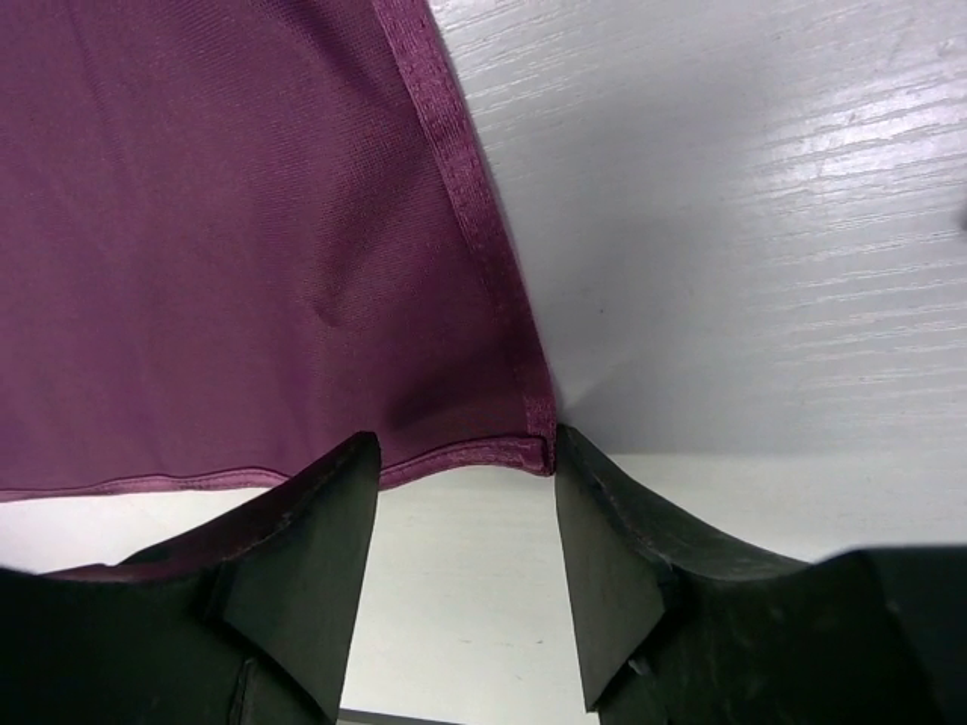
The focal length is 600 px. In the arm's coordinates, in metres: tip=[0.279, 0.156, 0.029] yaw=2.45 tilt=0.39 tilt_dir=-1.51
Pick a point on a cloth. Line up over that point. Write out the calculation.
Cloth: at (257, 257)
Where the gripper would land: (472, 429)
Error right in the picture ~ -0.049 m
Error up in the picture ~ 0.045 m
Picture right, in the arm's axes = (cos(yaw), sin(yaw)) = (cos(2.45), sin(2.45)) = (-0.770, 0.638)
Picture up, in the arm's axes = (-sin(yaw), cos(yaw)) = (-0.638, -0.770)
Move = error right * picture right + error up * picture up = -0.049 * (-0.770, 0.638) + 0.045 * (-0.638, -0.770) = (0.009, -0.066) m
Goal = tip + move = (0.279, 0.156) + (0.009, -0.066) = (0.288, 0.090) m
Length of the move = sqrt(0.009**2 + (-0.066)**2) = 0.067 m
Lined up before the move (within 0.02 m)? 0.067 >= 0.02, so no
